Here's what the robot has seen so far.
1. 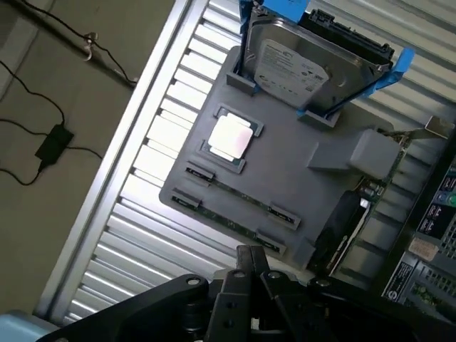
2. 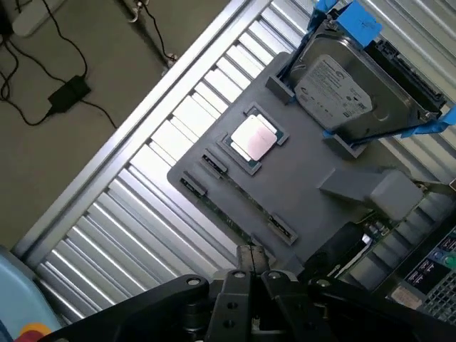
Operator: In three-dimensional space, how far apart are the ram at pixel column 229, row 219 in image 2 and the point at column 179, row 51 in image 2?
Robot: Approx. 100.5cm.
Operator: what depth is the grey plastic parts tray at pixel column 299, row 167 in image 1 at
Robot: Approx. 33.4cm.
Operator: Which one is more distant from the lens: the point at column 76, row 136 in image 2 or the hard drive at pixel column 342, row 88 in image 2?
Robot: The point at column 76, row 136 in image 2.
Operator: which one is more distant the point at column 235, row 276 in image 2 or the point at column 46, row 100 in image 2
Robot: The point at column 46, row 100 in image 2.
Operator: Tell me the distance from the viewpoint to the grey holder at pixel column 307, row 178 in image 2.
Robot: Approx. 33.5cm.
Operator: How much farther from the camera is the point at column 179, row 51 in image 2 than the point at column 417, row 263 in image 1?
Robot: 82.8cm.
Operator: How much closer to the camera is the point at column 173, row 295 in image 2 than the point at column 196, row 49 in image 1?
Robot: 24.5cm.
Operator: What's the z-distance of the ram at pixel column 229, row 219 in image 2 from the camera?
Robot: Approx. 33.7cm.
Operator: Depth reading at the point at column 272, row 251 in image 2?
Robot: Approx. 33.8cm.
